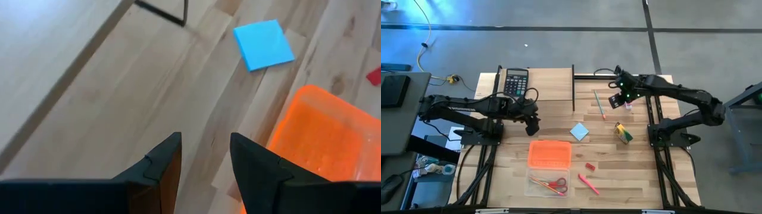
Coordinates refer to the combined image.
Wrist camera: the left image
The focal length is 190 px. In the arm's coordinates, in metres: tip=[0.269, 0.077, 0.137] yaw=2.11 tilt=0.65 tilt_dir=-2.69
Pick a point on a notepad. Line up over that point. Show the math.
Notepad: at (263, 44)
Spot straight below the gripper: (192, 156)
Gap right in the picture ≈ 0.110 m
Gap up in the picture ≈ 0.170 m
Picture right, in the arm's axes = (cos(yaw), sin(yaw)) = (cos(2.11), sin(2.11)) = (-0.513, 0.858)
Picture up, in the arm's axes = (-sin(yaw), cos(yaw)) = (-0.858, -0.513)
Move = gap right · picture right + gap up · picture up = 0.110 · (-0.513, 0.858) + 0.170 · (-0.858, -0.513) = (-0.202, 0.007) m
Goal = tip + move = (0.269, 0.077) + (-0.202, 0.007) = (0.067, 0.084) m
Length of the move = √((-0.202)² + 0.007²) = 0.202 m
Lined up before the move (within 0.02 m)? 0.202 ≥ 0.02, so no
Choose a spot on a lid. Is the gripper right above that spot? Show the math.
Lid: at (321, 137)
Spot straight below the gripper: (192, 156)
Gap right in the picture ≈ 0.183 m
Gap up in the picture ≈ 0.027 m
Picture right, in the arm's axes = (cos(yaw), sin(yaw)) = (cos(2.11), sin(2.11)) = (-0.513, 0.858)
Picture up, in the arm's axes = (-sin(yaw), cos(yaw)) = (-0.858, -0.513)
Move = gap right · picture right + gap up · picture up = 0.183 · (-0.513, 0.858) + 0.027 · (-0.858, -0.513) = (-0.117, 0.143) m
Goal = tip + move = (0.269, 0.077) + (-0.117, 0.143) = (0.152, 0.220) m
Length of the move = √((-0.117)² + 0.143²) = 0.185 m
Lined up (within 0.02 m)? 0.185 ≥ 0.02, so no
